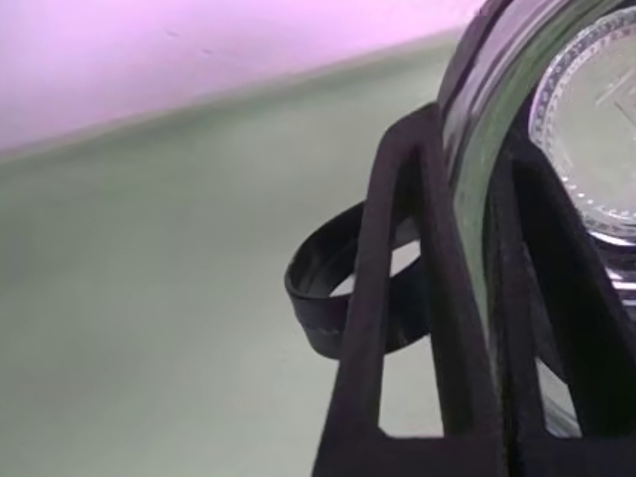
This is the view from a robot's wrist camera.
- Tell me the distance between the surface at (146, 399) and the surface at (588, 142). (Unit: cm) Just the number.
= 18.6
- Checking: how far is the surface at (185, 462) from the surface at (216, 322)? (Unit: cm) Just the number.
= 4.1
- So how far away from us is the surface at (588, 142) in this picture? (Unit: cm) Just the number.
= 13.6
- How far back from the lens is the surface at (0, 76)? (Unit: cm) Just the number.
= 31.0
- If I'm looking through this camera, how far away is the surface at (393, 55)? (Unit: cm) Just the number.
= 30.2
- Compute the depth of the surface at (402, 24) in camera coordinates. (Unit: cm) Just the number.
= 30.8
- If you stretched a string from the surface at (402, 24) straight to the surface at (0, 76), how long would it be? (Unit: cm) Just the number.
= 13.1
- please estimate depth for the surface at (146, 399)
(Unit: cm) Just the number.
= 28.8
